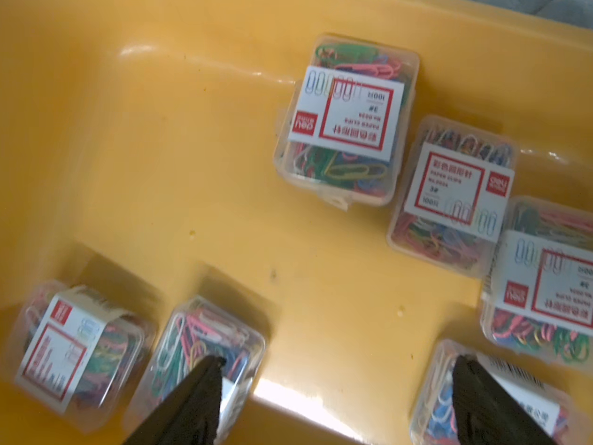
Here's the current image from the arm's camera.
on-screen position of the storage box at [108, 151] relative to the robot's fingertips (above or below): Above.
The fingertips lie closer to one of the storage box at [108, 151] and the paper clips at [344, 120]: the paper clips.
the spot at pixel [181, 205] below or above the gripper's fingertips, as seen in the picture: Above.
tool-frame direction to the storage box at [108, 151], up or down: Up.
